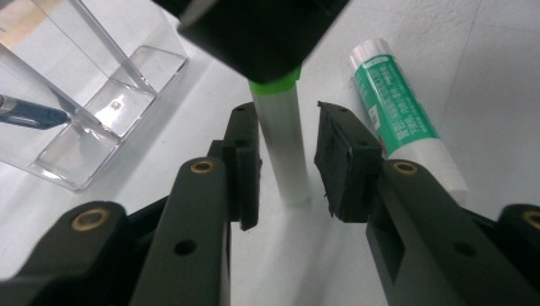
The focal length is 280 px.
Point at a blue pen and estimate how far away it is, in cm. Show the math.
Pixel: (23, 112)
Edges: (29, 126), (36, 103)
Size in pixels = √((36 − 29)² + (126 − 103)²) = 24 px
Real size ≈ 1.2 cm
Distance from the camera = focal length × real size / size in pixels = 280 × 1.2 / 24 = 14.0 cm
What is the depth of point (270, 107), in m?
0.086
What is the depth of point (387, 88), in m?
0.138
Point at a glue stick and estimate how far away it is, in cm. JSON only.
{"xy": [408, 134], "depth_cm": 12.4}
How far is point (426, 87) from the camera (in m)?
0.163
